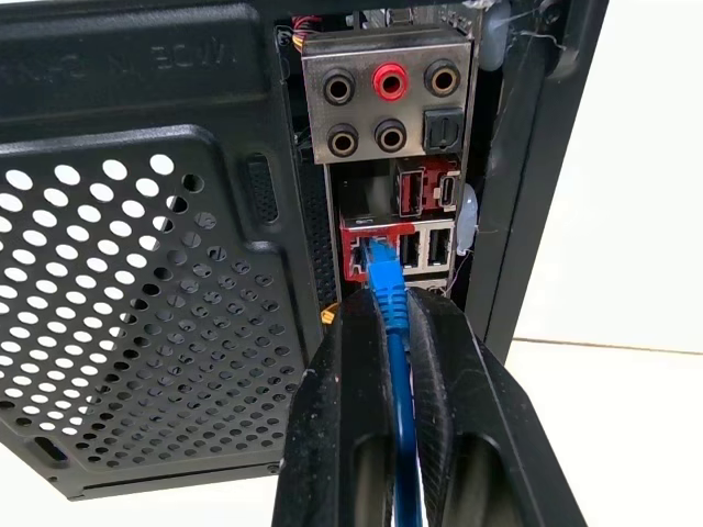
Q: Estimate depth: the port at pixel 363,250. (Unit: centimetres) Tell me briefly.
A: 12.1 centimetres from the camera.
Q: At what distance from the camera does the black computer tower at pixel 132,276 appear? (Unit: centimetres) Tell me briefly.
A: 11.7 centimetres.
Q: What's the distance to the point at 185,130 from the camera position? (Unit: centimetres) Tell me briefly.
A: About 9.3 centimetres from the camera.
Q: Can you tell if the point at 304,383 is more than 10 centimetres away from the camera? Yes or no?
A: No.
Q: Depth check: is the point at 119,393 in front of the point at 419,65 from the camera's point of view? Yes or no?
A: No.
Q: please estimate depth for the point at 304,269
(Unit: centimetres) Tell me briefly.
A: Estimated at 12.3 centimetres.
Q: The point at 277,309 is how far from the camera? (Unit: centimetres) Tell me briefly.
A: Estimated at 13.1 centimetres.
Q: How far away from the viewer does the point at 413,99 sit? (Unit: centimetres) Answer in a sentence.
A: The point at 413,99 sits about 9.7 centimetres away.
